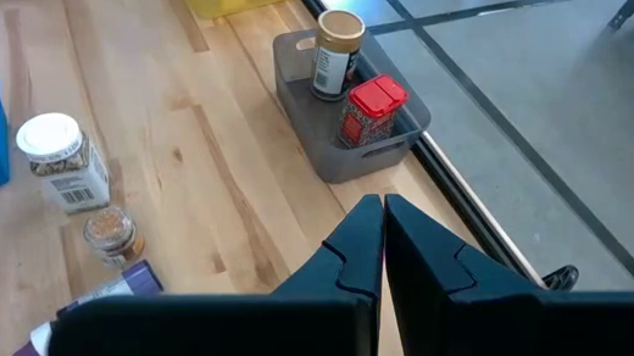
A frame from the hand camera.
### length the tan-lidded jar near (x=343, y=27) please
Answer in inches. Round it. Just the number.
5

### Would you mind estimating how wide the tan-lidded jar near (x=343, y=27) is? Answer in inches. Round it. Just the number.
2

### From the camera, how far is the grey bin? Answer in inches. Round it. Just the number.
18

